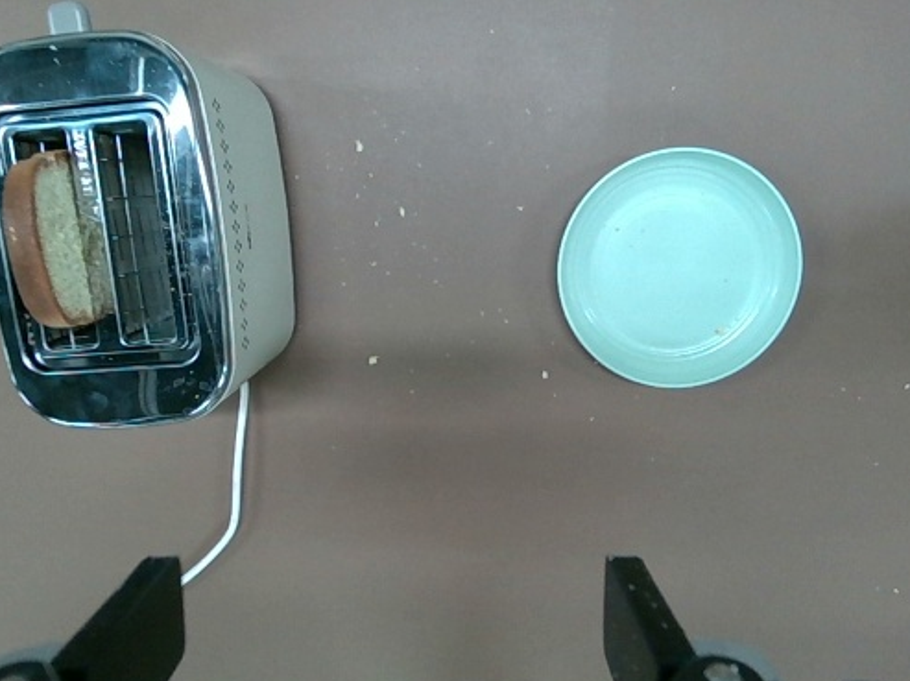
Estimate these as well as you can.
(1) To drag the toaster toward the centre of the photo, which way should it be pulled, right or left?
Solution: Right
(2) Which side of the image, left or right, is farther from the toaster?
Solution: Right
